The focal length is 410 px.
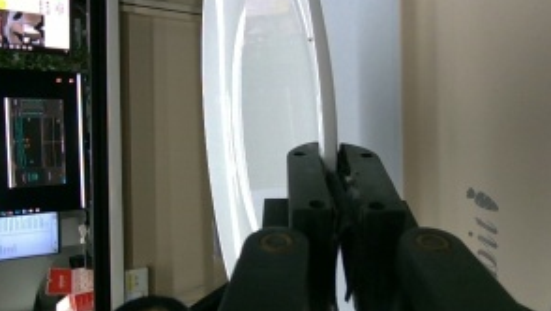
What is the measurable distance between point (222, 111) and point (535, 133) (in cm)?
16.3

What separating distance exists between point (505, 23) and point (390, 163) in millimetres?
117

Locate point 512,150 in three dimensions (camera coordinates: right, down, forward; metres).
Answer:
(0.121, -0.002, 0.201)

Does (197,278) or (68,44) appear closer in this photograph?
(197,278)

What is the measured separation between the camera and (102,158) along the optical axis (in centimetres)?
111.8

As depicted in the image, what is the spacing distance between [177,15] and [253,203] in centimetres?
147.7

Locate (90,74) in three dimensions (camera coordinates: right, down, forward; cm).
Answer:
(-50.8, -22.5, 113.7)

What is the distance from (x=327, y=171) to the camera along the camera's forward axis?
0.357ft

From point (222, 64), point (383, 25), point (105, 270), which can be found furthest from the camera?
point (105, 270)

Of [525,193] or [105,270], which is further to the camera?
[105,270]

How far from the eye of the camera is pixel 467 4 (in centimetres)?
22.2

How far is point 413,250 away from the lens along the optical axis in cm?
6.7

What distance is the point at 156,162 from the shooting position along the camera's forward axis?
4.974ft

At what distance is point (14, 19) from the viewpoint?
5.503 ft

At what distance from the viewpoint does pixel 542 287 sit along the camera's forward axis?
0.19m

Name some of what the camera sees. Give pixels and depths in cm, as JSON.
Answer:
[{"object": "plate", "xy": [263, 94], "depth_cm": 19.5}]

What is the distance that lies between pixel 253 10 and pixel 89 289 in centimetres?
177.2

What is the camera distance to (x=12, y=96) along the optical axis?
5.536 feet
